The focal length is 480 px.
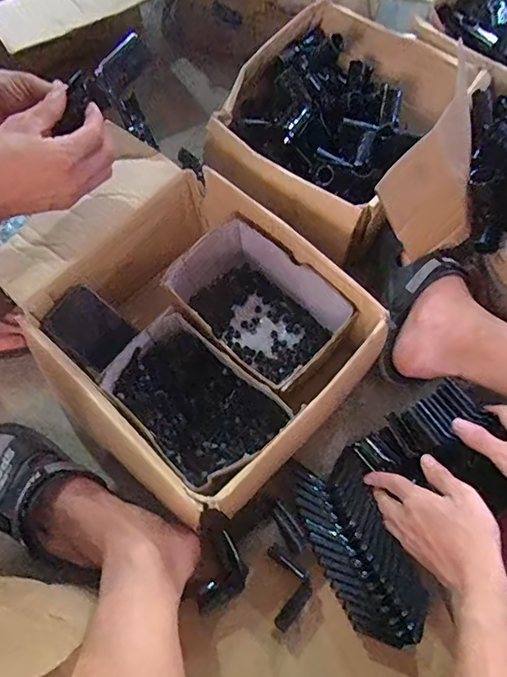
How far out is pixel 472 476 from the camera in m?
0.53

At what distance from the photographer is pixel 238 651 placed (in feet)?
1.71

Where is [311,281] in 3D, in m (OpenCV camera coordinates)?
(0.073, -0.072, 0.606)

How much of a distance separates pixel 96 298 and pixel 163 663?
39.0 centimetres

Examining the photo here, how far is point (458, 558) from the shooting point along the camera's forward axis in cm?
41.7

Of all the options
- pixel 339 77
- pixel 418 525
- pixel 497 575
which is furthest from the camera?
pixel 339 77

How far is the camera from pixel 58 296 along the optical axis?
1.863ft

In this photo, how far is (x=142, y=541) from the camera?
0.48 metres

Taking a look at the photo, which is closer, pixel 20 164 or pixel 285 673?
pixel 20 164

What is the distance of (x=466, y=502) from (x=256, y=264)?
0.41 meters

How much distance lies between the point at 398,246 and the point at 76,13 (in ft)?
2.06

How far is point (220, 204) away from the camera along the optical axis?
25.70 inches

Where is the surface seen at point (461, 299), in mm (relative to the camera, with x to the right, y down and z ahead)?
(247, -46, 572)

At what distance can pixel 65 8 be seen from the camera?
0.76 m

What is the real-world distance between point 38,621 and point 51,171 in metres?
0.40

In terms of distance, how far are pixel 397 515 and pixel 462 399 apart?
0.15m

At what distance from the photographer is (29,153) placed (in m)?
0.43

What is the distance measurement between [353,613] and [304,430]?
0.21m

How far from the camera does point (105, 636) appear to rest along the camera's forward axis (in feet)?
1.29

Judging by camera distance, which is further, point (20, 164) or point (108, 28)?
point (108, 28)

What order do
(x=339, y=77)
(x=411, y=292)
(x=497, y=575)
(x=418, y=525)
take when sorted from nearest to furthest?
(x=497, y=575)
(x=418, y=525)
(x=411, y=292)
(x=339, y=77)

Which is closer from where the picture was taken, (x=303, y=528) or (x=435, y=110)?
(x=303, y=528)

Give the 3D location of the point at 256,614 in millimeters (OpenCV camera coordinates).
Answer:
(3, 304, 531)
